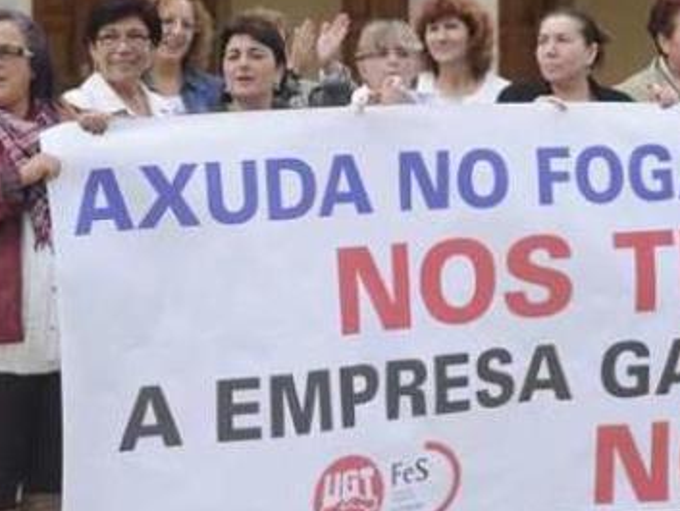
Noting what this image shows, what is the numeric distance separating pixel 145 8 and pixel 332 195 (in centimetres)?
86

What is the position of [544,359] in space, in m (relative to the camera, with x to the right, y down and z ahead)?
(0.67, 0.34, 5.93)

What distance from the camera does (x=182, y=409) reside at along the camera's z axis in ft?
17.5

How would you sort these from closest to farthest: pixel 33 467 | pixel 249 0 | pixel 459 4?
pixel 33 467 < pixel 459 4 < pixel 249 0

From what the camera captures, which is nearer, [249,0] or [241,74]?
[241,74]

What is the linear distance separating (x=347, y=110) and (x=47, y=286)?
3.74ft

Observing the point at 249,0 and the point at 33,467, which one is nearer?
the point at 33,467

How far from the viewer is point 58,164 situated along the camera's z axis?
511 cm

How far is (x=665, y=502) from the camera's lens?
609 cm

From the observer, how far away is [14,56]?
5096 millimetres

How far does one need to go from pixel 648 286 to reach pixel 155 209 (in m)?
1.79

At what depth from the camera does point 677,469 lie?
6105 mm

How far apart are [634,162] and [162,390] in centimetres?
187

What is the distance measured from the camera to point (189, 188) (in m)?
5.38

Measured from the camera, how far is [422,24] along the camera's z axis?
21.6 ft

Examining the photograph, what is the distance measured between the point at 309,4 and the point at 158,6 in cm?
1067

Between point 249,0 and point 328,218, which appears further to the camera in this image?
point 249,0

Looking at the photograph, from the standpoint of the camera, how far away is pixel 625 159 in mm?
6112

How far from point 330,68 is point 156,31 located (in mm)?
1676

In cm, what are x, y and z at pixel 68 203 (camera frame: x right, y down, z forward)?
(-77, -15, 514)

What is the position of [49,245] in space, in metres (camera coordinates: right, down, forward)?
(-0.82, -0.03, 5.13)

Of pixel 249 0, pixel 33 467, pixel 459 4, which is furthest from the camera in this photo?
pixel 249 0

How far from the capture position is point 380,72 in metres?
6.48
